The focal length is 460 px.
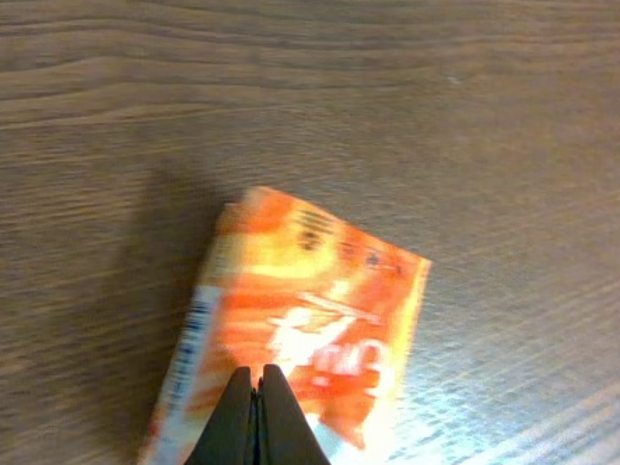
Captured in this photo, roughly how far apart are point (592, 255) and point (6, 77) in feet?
0.748

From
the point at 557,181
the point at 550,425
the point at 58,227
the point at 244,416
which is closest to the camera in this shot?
the point at 244,416

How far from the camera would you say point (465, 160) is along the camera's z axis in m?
0.180

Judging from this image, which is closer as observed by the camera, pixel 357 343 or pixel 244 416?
pixel 244 416

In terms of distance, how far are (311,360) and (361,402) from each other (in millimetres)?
17

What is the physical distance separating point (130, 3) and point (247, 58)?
0.037 m

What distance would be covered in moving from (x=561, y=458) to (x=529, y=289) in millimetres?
63

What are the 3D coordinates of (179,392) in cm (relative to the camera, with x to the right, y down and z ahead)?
(-2.9, 3.6, 9.9)

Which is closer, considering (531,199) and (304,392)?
(304,392)

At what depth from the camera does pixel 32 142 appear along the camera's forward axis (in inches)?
4.17

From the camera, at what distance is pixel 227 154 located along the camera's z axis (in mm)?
131

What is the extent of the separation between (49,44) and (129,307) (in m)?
0.072

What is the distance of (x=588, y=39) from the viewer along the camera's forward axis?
23.6 centimetres

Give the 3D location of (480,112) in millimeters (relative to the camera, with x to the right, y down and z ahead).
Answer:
(67, -48, 188)

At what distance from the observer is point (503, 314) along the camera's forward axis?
177 millimetres

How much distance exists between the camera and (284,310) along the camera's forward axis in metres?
0.109

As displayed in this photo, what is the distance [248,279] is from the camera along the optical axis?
10.7 centimetres

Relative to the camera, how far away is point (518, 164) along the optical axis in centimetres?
19.4

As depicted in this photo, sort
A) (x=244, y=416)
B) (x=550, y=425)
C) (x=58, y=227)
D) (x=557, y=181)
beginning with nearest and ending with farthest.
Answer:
(x=244, y=416) → (x=58, y=227) → (x=550, y=425) → (x=557, y=181)

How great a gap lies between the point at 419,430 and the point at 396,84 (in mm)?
119

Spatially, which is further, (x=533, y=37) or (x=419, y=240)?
(x=533, y=37)

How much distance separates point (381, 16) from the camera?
0.559ft

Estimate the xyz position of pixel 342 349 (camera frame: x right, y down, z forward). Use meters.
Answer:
(0.008, 0.029, 0.114)
